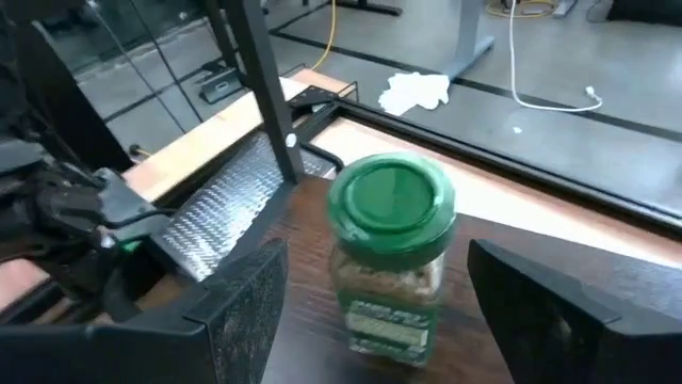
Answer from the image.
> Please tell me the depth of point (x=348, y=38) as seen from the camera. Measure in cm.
Roughly 256.0 cm from the viewpoint.
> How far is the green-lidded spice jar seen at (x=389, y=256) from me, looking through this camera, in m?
Its depth is about 0.107 m.
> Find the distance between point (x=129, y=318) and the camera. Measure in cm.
About 30.2 cm.
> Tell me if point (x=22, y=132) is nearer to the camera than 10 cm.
no
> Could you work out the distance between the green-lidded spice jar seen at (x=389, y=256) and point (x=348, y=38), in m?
Roughly 2.716 m in a straight line.
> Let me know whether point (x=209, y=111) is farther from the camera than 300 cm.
no
